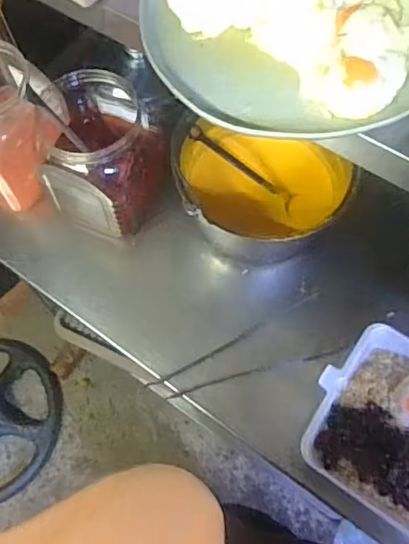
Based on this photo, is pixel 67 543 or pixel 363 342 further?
pixel 363 342

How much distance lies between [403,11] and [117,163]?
1.094 ft

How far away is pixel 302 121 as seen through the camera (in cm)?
41.4

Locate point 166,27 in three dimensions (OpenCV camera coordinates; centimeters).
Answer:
(-3.2, -20.8, 44.1)

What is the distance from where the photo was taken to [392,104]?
1.364 ft

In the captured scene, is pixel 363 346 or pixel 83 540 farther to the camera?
pixel 363 346

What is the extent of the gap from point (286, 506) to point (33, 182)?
39.62 inches

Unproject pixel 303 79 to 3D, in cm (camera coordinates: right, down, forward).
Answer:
(7.9, -15.4, 42.3)

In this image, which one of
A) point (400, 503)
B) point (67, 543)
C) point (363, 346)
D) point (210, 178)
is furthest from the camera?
point (210, 178)

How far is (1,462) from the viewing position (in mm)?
1343

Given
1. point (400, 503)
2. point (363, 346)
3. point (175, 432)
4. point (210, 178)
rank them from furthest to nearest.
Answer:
point (175, 432) > point (210, 178) > point (363, 346) > point (400, 503)

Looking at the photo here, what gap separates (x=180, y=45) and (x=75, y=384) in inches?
45.86

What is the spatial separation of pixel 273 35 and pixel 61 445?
1.216m

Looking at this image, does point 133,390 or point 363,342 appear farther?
point 133,390

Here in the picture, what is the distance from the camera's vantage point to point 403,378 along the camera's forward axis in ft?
2.032

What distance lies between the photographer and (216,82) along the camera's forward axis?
0.430 meters

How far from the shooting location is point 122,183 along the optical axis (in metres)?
0.612

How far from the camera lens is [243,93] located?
426 millimetres

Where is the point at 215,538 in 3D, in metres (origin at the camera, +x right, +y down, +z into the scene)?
(0.006, 0.145, 0.306)

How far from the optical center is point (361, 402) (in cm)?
60.7

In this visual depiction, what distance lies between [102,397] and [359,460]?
96.9cm

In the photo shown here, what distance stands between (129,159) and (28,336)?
0.984 m

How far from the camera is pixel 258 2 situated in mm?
442
